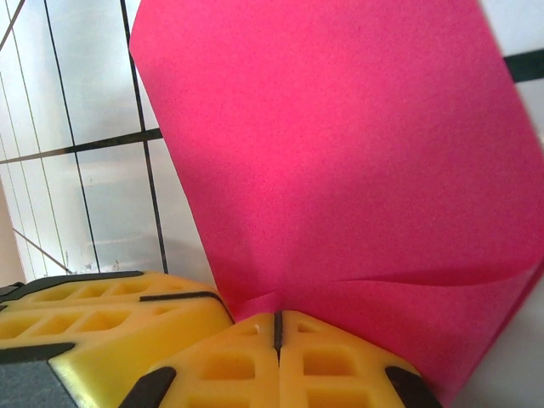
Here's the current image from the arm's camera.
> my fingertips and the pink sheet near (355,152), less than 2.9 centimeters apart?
No
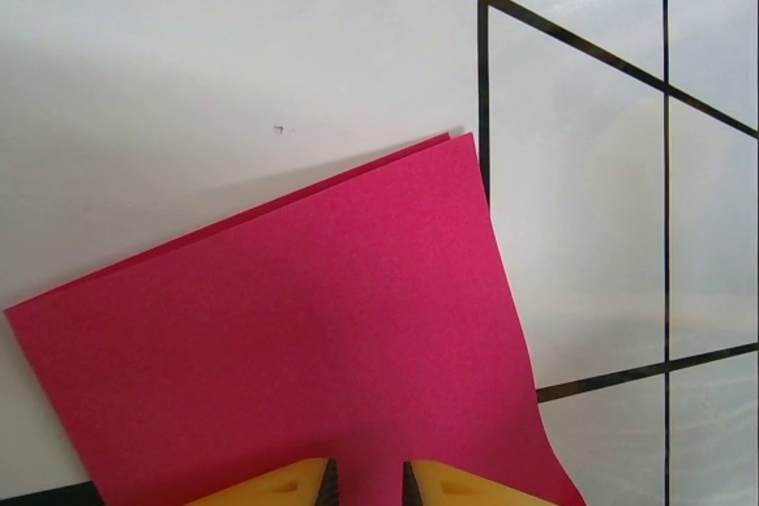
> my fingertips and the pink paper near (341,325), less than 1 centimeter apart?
No
